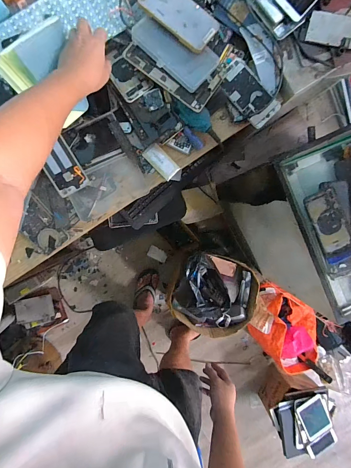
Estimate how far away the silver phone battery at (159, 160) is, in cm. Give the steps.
Edge pixels: (147, 148), (179, 180)
Actual span ≈ 10.9 cm
Span in pixels = √((179 - 147)² + (180 - 148)²) = 45 px
Focal length ≈ 270 px
Distance = focal length · actual span / span in pixels = 270 · 10.9 / 45 = 65.4 cm
